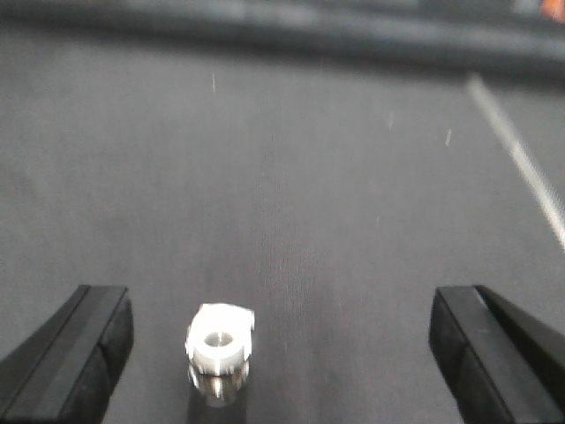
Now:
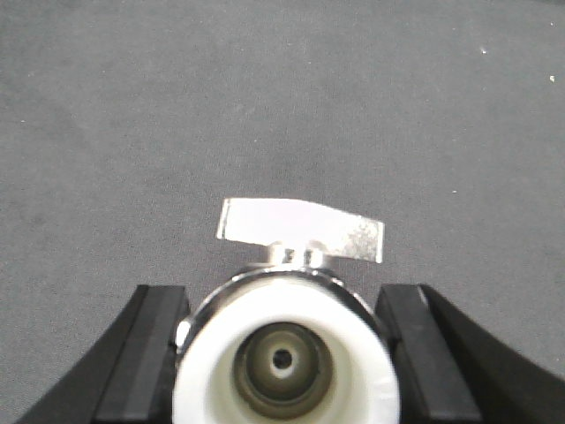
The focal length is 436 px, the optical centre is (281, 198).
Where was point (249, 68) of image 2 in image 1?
[193, 137]
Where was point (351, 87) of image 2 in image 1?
[283, 149]
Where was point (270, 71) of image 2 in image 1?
[212, 139]
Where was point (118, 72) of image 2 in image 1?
[74, 143]
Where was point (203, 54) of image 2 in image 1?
[153, 127]
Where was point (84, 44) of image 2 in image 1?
[43, 123]
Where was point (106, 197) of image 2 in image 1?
[56, 240]
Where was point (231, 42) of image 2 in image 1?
[178, 119]
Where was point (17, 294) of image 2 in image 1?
out of view
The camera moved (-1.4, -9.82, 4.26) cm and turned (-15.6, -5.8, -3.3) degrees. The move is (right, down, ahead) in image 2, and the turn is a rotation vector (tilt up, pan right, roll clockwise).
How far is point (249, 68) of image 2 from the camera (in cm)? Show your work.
In image 1: (193, 137)
Lens distortion: small
Corrected for the turn = (193, 137) rotated by (15.6, 5.8, 3.3) degrees = (241, 6)
Shift in y = 6 - 68 = -62 px
Pixels from centre = 6 - 198 = -192 px
Depth = (focal length · move down - pixels from centre · move ahead) / shift = (436 · (-9.82) - (-192) · 4.26) / (-62) = (-4281.52 - (-817.92)) / (-62) = -3463.6 / (-62) = 55.9 cm
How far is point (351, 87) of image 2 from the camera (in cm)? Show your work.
In image 1: (283, 149)
Lens distortion: small
Corrected for the turn = (283, 149) rotated by (15.6, 5.8, 3.3) degrees = (336, 23)
Shift in y = 23 - 87 = -64 px
Pixels from centre = 23 - 198 = -175 px
Depth = (focal length · move down - pixels from centre · move ahead) / shift = (436 · (-9.82) - (-175) · 4.26) / (-64) = (-4281.52 - (-745.5)) / (-64) = -3536.02 / (-64) = 55.3 cm
